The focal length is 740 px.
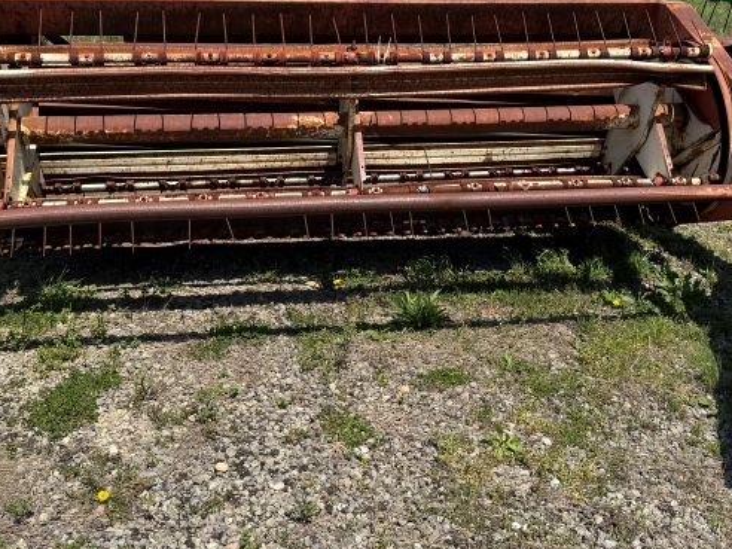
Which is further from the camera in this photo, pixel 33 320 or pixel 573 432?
pixel 33 320

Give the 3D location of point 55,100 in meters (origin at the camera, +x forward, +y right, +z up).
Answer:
(4.15, -1.72, 0.97)

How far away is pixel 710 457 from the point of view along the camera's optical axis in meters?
3.35

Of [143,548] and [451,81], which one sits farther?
[451,81]

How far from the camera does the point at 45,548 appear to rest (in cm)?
291

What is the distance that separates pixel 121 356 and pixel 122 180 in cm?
129

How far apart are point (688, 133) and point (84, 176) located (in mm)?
3917

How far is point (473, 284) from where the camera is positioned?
4685mm

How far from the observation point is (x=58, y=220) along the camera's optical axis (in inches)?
142

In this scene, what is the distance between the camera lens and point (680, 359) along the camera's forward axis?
13.2ft

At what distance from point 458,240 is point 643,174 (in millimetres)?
1351

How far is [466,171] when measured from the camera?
501 centimetres

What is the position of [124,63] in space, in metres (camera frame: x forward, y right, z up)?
(4.10, -1.34, 1.17)

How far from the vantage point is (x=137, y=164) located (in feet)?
15.6

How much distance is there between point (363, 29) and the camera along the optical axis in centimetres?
489

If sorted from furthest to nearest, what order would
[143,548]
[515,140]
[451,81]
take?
1. [515,140]
2. [451,81]
3. [143,548]

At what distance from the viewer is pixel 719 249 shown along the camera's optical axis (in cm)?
537

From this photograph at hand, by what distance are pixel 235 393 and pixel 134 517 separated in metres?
0.83

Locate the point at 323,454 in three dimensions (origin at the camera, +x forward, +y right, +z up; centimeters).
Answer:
(338, -19, -80)

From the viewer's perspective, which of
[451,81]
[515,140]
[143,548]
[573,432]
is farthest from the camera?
[515,140]

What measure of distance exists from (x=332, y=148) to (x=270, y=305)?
1123mm

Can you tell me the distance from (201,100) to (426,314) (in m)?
1.99

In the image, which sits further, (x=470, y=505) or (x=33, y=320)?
(x=33, y=320)
